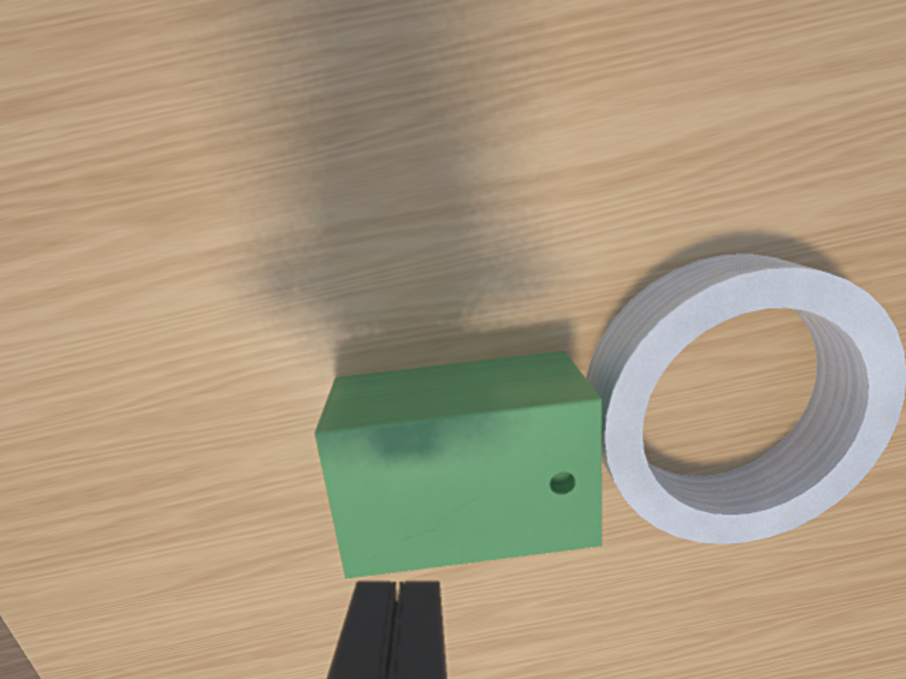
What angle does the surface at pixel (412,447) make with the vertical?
90 deg.
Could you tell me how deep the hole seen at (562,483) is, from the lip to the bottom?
6 millimeters.
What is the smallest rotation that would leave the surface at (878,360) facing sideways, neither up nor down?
90 deg.
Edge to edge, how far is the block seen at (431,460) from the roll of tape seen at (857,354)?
6 millimeters.
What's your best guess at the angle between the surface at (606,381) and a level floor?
90 deg.
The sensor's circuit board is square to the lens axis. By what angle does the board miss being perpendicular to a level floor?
71 deg.
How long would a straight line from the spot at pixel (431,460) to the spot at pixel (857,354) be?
142 millimeters.
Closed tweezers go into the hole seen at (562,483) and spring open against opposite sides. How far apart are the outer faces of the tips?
8 millimeters.
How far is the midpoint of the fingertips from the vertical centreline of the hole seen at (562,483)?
47 millimeters.
